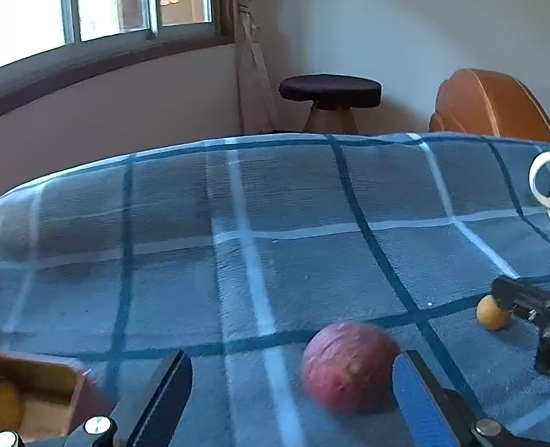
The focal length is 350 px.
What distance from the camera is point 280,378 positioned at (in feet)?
0.609

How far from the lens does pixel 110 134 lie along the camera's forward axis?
51.78 inches

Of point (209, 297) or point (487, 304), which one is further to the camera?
point (209, 297)

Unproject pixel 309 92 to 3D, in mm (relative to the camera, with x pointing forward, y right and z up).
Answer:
(1905, 191, 755)

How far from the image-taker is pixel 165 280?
0.861 ft

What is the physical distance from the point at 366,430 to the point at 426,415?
0.094 metres

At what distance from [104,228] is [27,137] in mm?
970

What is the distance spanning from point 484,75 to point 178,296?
4.815 feet

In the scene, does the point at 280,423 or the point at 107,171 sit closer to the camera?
the point at 280,423

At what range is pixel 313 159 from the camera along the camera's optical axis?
339mm

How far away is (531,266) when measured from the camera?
259mm

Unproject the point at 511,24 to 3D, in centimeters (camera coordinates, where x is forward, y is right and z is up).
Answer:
(166.8, 153.5, 139.5)

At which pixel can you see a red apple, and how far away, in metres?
(350, 375), 0.142 metres

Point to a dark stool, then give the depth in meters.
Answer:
(330, 90), 1.876 meters

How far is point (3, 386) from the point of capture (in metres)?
0.146

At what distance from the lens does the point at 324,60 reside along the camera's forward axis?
230.4 centimetres

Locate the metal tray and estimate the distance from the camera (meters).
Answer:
(2, 361), 0.145 meters

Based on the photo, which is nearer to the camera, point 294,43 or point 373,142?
point 373,142

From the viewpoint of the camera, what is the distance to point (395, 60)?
2136 millimetres

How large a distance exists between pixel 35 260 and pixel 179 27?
72.51 inches
